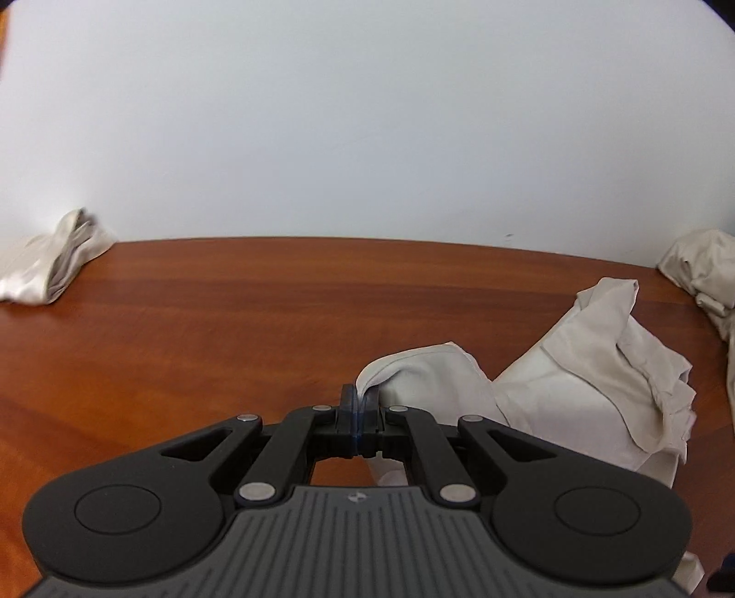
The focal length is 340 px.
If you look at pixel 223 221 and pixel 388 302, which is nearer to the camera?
pixel 388 302

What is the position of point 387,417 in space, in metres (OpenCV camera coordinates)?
(0.009, 0.036, 0.107)

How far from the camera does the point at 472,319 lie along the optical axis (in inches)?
14.14

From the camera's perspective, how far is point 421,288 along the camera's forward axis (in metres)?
0.397

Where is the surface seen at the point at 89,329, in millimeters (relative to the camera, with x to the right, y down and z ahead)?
(-352, 26, 336)

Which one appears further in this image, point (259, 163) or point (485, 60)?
point (259, 163)

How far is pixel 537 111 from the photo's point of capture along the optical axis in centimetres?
33.8

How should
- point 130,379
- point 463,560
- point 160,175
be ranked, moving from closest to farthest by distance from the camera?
point 463,560, point 130,379, point 160,175

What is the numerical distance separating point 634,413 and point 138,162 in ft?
2.336

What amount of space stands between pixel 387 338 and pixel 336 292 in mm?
91

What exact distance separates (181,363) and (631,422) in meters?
0.446

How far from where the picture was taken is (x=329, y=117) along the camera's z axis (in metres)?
0.374

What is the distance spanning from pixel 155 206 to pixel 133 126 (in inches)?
5.59

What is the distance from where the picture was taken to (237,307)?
371mm

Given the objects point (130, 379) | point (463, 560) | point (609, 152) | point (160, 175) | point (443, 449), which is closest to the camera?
point (463, 560)

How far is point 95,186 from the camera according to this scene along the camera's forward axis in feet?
1.407

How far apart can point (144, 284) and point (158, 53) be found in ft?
1.087

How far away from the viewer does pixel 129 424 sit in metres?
0.249

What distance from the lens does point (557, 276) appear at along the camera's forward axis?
0.423m

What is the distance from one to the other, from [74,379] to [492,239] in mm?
587

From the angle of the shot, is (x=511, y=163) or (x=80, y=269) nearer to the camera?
(x=511, y=163)

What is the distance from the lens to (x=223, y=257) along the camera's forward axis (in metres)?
0.446

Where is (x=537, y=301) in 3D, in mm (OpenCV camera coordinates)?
(221, -10, 384)
